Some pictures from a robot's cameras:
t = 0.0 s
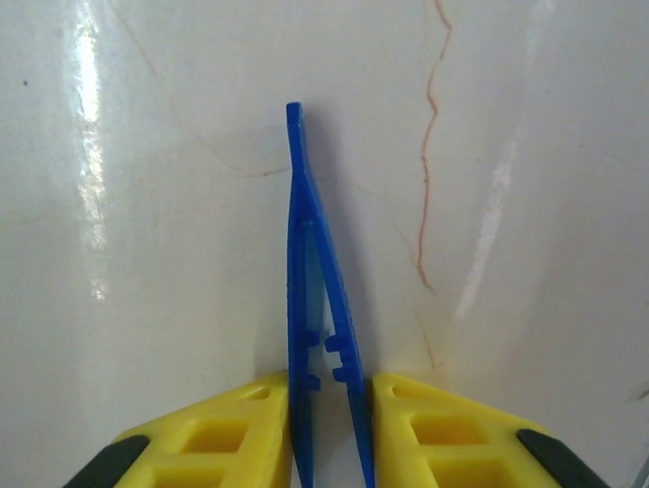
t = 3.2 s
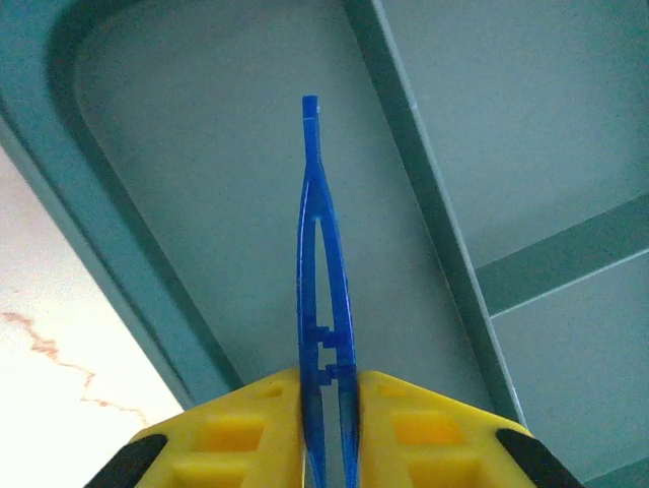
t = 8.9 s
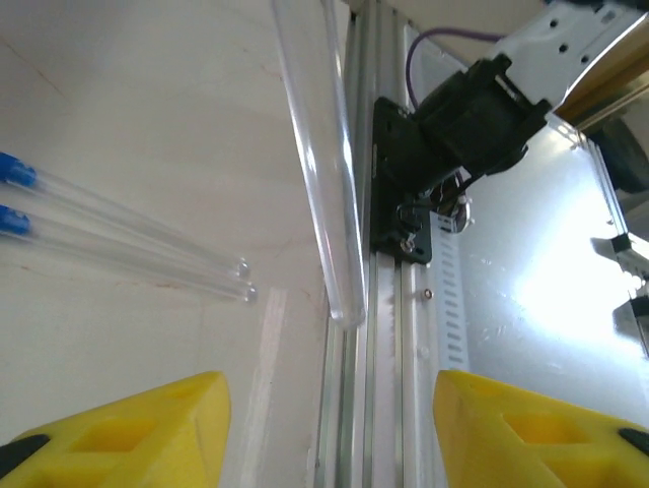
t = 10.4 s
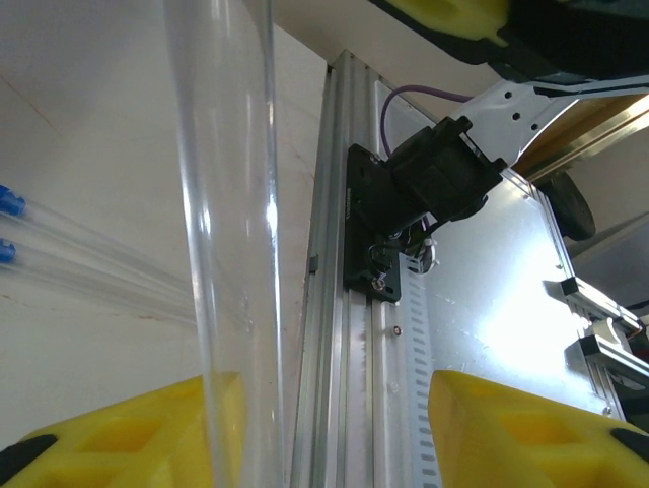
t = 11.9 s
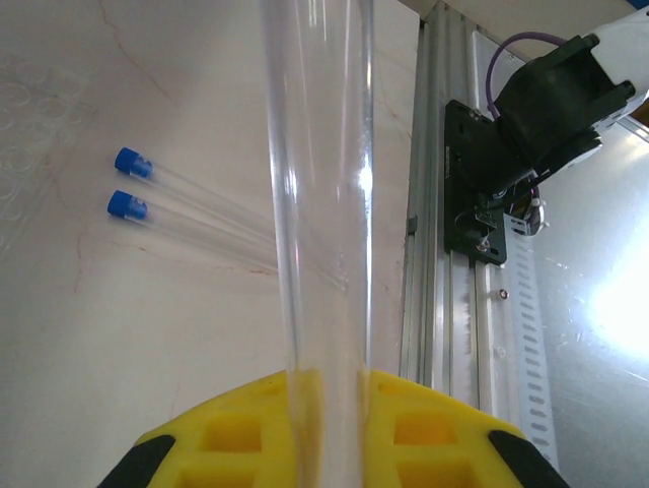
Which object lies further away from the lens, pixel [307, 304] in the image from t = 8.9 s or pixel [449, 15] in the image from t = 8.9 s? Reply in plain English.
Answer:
It would be pixel [449, 15] in the image from t = 8.9 s.
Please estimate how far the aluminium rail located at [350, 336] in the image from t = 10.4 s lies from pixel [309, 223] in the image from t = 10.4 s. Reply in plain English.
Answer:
Best guess: 11.5 cm.
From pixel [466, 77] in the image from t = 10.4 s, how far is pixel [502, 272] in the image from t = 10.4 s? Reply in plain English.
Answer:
About 31.9 cm apart.
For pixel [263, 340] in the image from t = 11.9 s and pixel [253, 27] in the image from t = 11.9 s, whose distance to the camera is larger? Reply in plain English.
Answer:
pixel [253, 27] in the image from t = 11.9 s
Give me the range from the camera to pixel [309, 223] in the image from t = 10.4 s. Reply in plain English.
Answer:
I'd estimate 39.3 cm.
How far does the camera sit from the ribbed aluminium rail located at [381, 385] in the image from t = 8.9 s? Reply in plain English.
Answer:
The depth is 31.6 cm.
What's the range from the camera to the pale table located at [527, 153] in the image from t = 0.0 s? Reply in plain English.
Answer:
It's roughly 7.3 cm from the lens.
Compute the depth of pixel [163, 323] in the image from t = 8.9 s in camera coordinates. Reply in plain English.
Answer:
I'd say 24.9 cm.
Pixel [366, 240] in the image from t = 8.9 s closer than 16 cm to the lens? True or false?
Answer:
False.
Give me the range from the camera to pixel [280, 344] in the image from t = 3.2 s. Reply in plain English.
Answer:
Estimated at 12.1 cm.
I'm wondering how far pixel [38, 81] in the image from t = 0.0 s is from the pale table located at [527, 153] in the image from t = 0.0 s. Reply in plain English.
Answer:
Around 9.1 cm.
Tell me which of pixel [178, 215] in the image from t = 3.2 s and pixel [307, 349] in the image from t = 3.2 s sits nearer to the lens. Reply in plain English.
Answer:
Pixel [307, 349] in the image from t = 3.2 s is nearer.
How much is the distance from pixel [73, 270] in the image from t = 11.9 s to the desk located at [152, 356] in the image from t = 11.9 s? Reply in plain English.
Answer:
I'd say 6.8 cm.
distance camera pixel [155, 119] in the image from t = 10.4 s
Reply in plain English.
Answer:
Pixel [155, 119] in the image from t = 10.4 s sits about 33.7 cm away.
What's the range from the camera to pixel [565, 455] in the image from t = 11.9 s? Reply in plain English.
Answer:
Looks like 33.3 cm.
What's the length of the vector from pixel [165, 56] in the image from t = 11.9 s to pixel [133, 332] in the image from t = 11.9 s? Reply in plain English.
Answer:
That's roughly 22.2 cm.
